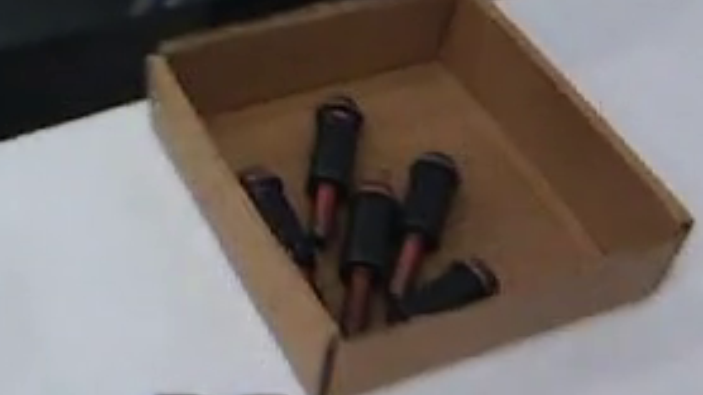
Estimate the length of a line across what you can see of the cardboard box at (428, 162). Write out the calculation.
Real span ≈ 15.3 cm
Opposite edges: (218, 234), (589, 108)
Apparent span = √((589 − 218)² + (234 − 108)²) = 392 px
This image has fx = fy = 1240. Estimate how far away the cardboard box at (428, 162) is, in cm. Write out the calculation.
Distance from the camera = focal length × real span / apparent span = 1240 × 15.3 / 392 = 48.4 cm
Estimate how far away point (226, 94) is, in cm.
53.2
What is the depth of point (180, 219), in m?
0.498
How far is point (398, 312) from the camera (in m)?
0.455
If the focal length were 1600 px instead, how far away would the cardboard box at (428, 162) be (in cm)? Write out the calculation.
Distance from the camera = focal length × real span / apparent span = 1600 × 15.3 / 392 = 62.4 cm
